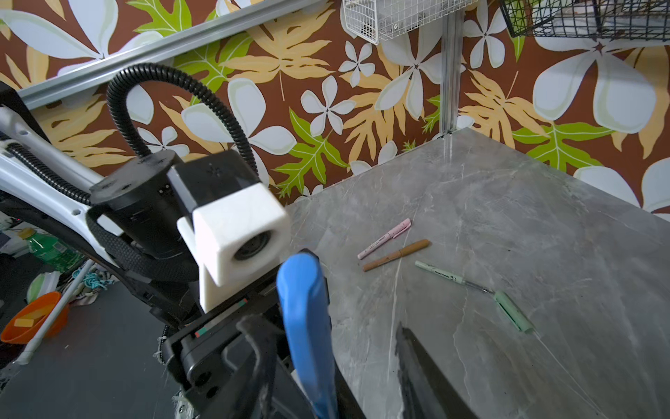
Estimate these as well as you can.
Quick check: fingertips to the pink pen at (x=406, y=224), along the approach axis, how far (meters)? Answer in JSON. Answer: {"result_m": 0.374}
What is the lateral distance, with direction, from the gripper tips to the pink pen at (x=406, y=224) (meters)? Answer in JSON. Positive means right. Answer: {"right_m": 0.158}
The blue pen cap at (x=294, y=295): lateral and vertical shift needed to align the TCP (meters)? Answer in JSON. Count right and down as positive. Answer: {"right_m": -0.009, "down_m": -0.042}
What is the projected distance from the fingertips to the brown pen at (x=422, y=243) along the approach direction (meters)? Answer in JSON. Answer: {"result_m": 0.318}
